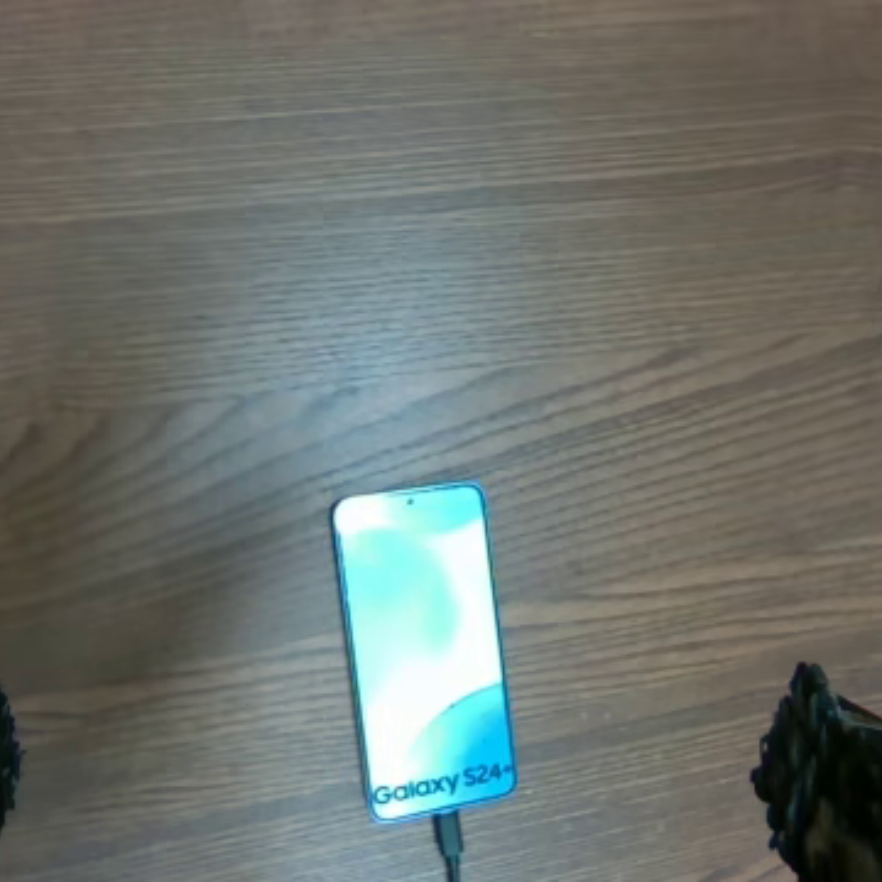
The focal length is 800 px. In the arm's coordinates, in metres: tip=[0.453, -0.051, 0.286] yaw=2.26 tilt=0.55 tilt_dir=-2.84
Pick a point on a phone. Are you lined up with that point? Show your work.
Phone: at (415, 572)
Where the gripper would land: (259, 538)
Offset right in the picture ~ 0.075 m
Offset up in the picture ~ -0.016 m
Picture right, in the arm's axes = (cos(yaw), sin(yaw)) = (cos(2.26), sin(2.26)) = (-0.636, 0.772)
Picture up, in the arm's axes = (-sin(yaw), cos(yaw)) = (-0.772, -0.636)
Move = offset right * picture right + offset up * picture up = 0.075 * (-0.636, 0.772) + (-0.016) * (-0.772, -0.636) = (-0.035, 0.068) m
New position = tip + move = (0.453, -0.051) + (-0.035, 0.068) = (0.418, 0.017) m
Length of the move = sqrt((-0.035)**2 + 0.068**2) = 0.076 m
Lined up (within 0.02 m)? 0.076 >= 0.02, so no
